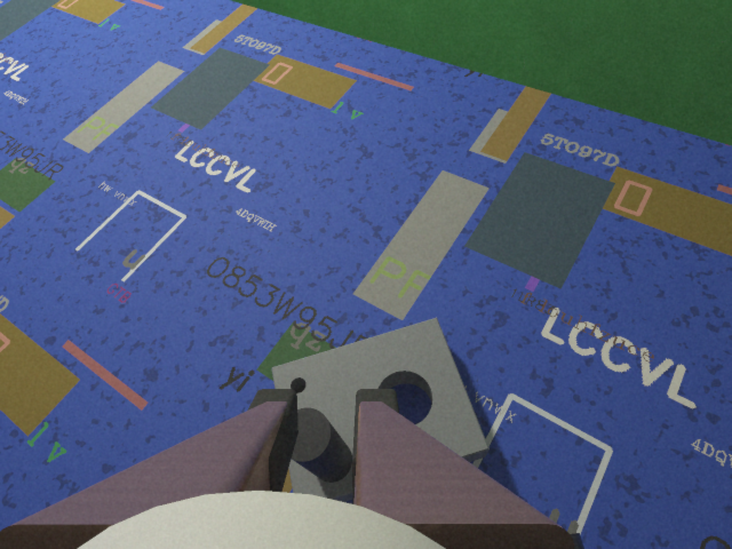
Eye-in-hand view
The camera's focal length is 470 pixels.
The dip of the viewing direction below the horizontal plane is 59 deg.
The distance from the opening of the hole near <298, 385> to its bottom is 1 cm.
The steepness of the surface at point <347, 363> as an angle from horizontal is 0 deg.
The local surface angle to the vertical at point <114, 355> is 90 deg.
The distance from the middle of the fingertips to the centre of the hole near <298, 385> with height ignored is 4 cm.
